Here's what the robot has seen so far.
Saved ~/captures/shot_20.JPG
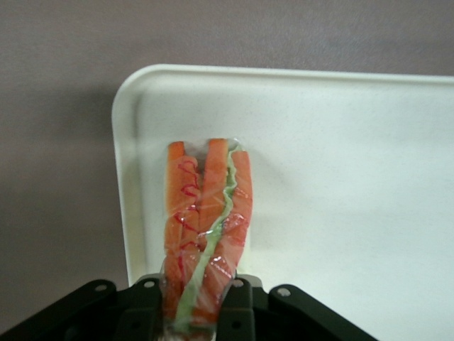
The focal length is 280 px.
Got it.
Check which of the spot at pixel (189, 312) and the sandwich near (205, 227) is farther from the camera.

the sandwich near (205, 227)

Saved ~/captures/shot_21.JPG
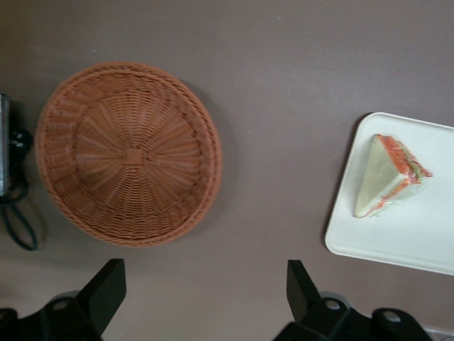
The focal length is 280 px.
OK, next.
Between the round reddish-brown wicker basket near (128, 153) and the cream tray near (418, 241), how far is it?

about 558 millimetres

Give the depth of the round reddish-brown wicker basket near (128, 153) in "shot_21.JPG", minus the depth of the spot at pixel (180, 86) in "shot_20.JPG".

290 millimetres

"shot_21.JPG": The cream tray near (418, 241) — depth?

about 517 millimetres

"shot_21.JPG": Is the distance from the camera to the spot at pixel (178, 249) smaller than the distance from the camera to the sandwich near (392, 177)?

nope

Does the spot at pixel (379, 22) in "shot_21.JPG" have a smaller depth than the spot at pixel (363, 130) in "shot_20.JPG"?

nope

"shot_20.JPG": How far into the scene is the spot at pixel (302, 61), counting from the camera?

about 174 millimetres

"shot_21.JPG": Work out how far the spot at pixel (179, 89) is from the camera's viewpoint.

about 401 millimetres

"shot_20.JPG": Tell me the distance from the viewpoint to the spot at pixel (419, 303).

about 233 millimetres

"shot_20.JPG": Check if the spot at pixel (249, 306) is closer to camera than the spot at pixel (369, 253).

yep

